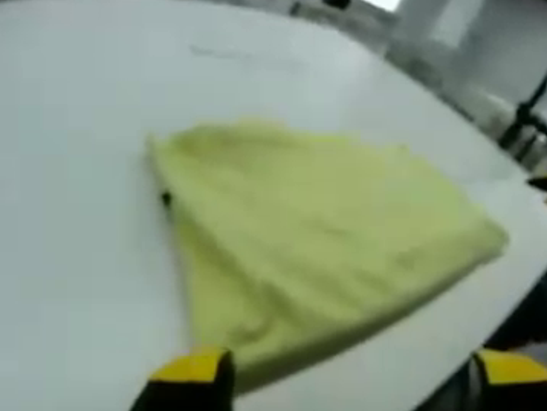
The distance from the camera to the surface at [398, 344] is 19.6cm.
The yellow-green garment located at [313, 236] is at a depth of 23.3cm.
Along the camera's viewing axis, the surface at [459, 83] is 447.2cm out.
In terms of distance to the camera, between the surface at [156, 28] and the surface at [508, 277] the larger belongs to the surface at [156, 28].
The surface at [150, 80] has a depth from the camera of 39.0cm.
